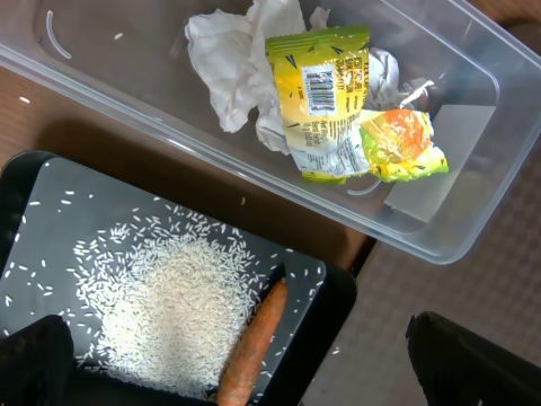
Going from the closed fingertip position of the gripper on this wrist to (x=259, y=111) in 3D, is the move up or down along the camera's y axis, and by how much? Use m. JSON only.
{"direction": "up", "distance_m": 0.101}

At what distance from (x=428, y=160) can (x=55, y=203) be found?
10.75 inches

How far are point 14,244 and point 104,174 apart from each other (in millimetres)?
87

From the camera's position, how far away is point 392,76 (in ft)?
0.888

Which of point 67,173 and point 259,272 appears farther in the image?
point 259,272

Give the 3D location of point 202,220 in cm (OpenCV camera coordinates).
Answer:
(-5.5, 1.4, 29.1)

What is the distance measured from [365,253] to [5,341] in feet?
0.998

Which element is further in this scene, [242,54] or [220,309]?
[220,309]

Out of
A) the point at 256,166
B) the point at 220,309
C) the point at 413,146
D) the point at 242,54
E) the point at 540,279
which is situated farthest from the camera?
the point at 540,279

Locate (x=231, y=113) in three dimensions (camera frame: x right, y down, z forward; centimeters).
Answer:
(-2.8, -6.4, 26.1)

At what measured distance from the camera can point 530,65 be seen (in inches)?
8.93

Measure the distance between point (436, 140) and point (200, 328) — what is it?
0.247m

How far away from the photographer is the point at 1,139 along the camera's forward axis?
24.2cm

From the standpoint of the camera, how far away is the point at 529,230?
1.237 ft

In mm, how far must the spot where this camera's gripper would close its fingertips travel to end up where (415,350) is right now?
46

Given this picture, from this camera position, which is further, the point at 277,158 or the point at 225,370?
the point at 225,370

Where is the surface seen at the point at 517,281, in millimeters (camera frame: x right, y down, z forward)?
(247, 79, 389)

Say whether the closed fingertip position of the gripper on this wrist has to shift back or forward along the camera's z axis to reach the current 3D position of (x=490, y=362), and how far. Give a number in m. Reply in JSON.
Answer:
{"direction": "back", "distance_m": 0.023}

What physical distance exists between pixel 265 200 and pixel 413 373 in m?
0.246

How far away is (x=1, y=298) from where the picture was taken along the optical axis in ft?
0.869

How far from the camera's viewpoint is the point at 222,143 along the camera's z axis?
0.926 ft

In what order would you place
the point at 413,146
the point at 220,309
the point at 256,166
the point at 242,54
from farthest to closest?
the point at 220,309 > the point at 256,166 > the point at 413,146 > the point at 242,54

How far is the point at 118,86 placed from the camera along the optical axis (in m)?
0.253

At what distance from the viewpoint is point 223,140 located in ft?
0.923

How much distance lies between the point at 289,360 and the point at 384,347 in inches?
3.87

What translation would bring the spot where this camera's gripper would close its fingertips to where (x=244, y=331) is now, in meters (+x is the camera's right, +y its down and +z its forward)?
(-0.014, 0.080, 0.229)

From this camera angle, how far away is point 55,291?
10.80 inches
